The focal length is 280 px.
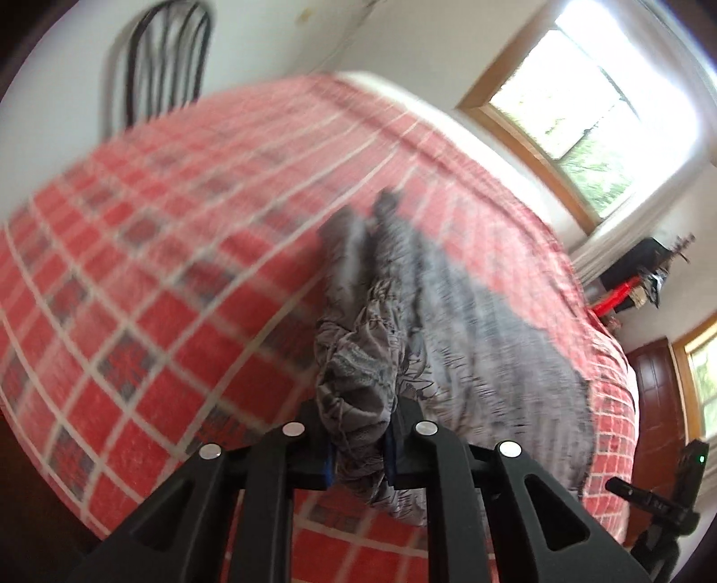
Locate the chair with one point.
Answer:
[165,58]

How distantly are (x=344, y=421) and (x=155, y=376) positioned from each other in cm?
16.4

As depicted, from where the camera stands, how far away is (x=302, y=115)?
425 millimetres

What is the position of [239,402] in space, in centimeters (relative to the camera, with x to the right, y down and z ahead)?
(-8.5, 6.9, 17.4)

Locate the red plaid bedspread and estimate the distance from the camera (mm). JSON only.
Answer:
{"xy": [156, 269], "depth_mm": 190}

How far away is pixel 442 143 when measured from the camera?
26.23 inches

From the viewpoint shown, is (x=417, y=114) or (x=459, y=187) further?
(x=417, y=114)

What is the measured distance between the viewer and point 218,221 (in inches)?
9.48

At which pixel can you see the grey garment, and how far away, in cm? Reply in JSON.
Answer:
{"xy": [470, 314], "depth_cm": 22.7}

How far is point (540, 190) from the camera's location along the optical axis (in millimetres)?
1560

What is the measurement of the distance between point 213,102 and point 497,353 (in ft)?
1.943

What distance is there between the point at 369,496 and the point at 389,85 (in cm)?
132.7

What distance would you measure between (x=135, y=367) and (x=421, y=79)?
6.500 ft

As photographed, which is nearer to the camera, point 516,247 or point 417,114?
point 516,247

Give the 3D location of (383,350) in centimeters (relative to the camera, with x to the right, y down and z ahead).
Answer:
(0.8, 1.5, 8.9)

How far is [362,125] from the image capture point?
1.626ft

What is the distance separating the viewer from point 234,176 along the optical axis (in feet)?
0.919

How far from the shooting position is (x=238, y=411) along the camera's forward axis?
17.1 cm

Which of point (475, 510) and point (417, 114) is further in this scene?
point (417, 114)

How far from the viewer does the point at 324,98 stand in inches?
20.24
